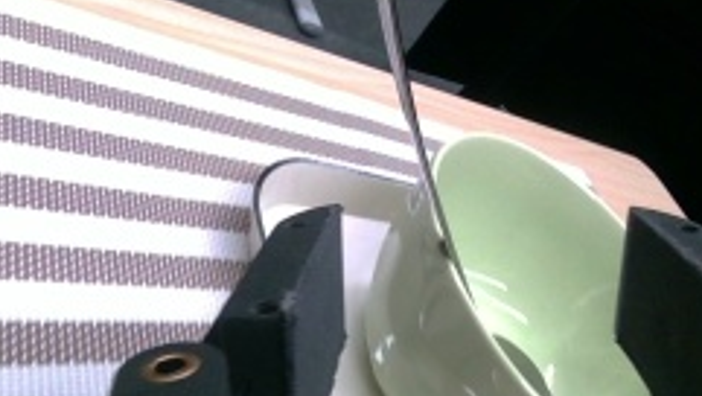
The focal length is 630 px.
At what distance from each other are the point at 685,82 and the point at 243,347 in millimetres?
1512

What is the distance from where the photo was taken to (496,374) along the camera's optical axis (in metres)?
0.142

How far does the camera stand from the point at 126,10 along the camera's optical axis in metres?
0.260

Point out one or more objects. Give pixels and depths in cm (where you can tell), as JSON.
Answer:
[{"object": "bowl", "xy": [537, 345], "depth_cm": 24.2}, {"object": "spoon", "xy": [406, 100]}]

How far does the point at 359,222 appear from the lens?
0.249 metres

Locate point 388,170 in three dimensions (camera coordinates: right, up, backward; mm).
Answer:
(18, 13, -292)

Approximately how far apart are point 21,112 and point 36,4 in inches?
2.14

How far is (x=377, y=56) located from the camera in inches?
77.62

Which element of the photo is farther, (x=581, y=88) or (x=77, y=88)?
(x=581, y=88)

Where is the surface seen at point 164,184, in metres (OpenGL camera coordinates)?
(-0.059, 0.004, -0.211)

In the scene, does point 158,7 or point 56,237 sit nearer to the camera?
point 56,237

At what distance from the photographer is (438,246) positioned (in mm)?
153

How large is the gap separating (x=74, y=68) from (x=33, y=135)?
1.43 inches

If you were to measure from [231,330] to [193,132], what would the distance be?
0.566 feet

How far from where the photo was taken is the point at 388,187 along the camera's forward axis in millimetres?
248

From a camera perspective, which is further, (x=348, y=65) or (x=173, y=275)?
(x=348, y=65)

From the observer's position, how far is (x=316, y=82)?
0.305 m

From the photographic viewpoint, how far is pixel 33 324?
0.525 ft
